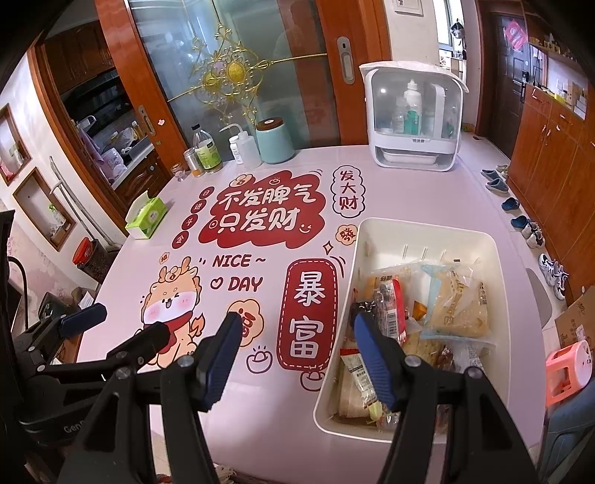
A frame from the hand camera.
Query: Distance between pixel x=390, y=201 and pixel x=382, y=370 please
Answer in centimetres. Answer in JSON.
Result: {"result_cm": 49}
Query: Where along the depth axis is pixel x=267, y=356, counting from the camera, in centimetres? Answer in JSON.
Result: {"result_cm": 34}
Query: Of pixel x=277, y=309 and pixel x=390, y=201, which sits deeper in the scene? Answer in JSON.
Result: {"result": "pixel x=390, y=201"}
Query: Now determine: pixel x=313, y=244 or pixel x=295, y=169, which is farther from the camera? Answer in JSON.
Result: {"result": "pixel x=295, y=169"}
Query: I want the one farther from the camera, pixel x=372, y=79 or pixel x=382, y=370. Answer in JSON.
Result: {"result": "pixel x=372, y=79"}
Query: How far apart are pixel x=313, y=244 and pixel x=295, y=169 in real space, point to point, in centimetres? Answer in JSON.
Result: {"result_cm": 31}
